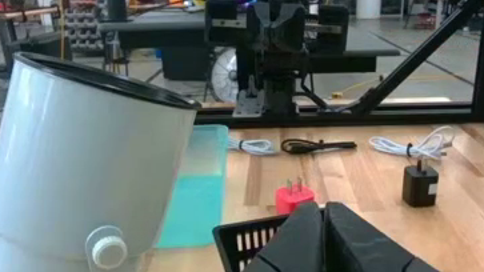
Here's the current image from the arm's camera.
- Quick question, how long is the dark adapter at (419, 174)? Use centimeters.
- 5.4cm
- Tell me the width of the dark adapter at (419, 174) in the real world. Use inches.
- 1.5in
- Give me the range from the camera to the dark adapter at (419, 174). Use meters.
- 0.494m
